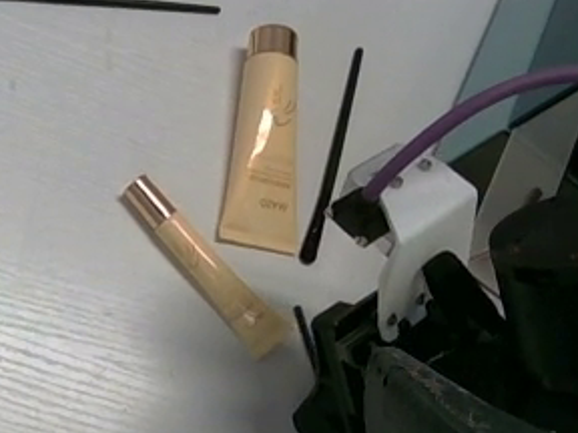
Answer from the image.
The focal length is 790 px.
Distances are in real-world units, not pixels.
What is the Euclidean distance between the spot at pixel (468,211) and the spot at pixel (265,125)? A rough figure will do.
18 centimetres
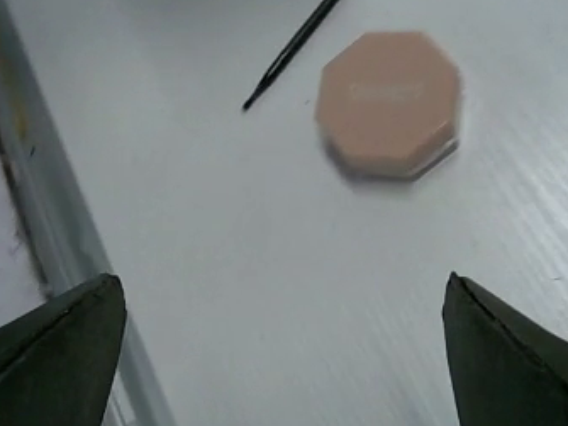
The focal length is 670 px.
What is the Euclidean distance between the spot at pixel (541,404) and the spot at pixel (226,70)? A rough figure will do.
31 centimetres
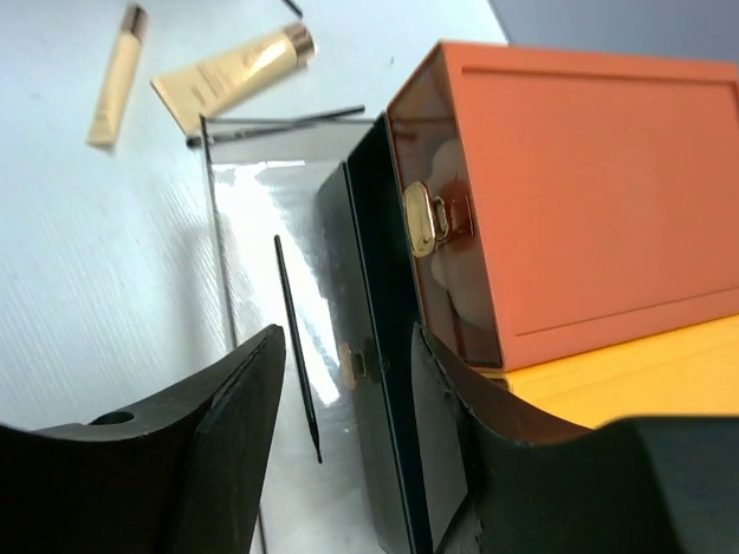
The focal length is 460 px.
What is the Euclidean distance between the spot at pixel (128,56) and the spot at pixel (672,391)? A rough figure will do.
46 centimetres
